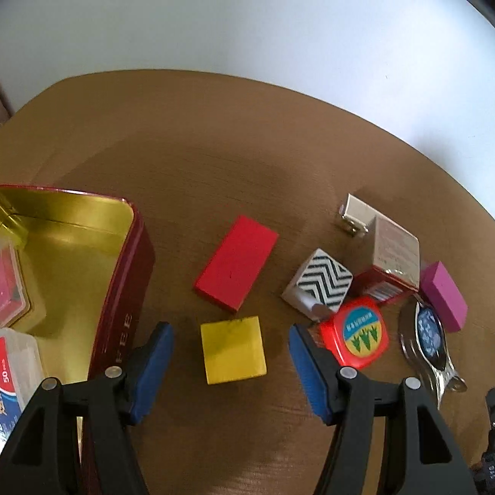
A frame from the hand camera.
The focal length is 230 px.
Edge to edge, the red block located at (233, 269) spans 1.1 in.
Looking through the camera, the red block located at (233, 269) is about 5.4 in away.
